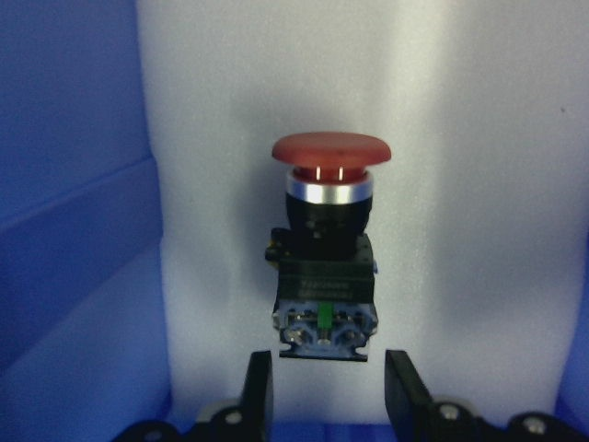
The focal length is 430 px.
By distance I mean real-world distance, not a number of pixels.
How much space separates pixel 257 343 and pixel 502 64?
14.8cm

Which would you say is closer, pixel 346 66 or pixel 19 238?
pixel 19 238

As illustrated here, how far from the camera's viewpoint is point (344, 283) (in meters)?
0.143

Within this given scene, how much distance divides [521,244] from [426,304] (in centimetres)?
4.5

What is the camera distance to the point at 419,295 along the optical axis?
180mm

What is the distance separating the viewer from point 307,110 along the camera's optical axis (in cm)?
16.1

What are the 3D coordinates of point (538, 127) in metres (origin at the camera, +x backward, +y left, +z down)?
(-0.157, -0.089, -0.034)

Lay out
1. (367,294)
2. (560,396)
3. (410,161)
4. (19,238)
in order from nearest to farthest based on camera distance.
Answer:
1. (19,238)
2. (367,294)
3. (410,161)
4. (560,396)

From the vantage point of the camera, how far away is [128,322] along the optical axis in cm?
15.3

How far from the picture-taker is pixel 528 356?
185mm

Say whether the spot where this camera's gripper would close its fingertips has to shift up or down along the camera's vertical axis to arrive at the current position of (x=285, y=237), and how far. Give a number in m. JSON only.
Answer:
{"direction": "up", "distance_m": 0.052}

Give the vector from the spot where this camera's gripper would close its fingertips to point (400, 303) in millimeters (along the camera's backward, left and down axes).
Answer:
(-22, -33, -23)

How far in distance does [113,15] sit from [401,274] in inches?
5.59

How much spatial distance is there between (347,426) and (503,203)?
122 mm

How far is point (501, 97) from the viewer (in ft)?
0.510

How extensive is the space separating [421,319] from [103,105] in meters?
0.147

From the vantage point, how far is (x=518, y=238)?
6.70 inches

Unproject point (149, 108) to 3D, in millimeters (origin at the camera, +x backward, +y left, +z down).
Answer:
(-163, 56, -43)

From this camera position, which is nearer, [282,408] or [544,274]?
[544,274]

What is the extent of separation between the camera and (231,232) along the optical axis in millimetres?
176

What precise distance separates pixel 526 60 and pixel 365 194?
0.077m

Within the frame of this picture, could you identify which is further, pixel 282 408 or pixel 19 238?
pixel 282 408

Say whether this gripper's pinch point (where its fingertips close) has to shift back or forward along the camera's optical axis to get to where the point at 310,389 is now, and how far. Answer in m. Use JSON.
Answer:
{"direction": "forward", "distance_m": 0.036}

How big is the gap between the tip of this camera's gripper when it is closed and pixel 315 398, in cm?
4.5

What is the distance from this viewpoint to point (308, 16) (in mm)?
151

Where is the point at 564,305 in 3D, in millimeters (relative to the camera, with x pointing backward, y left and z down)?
(-177, -111, 35)

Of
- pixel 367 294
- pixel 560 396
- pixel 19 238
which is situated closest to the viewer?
pixel 19 238
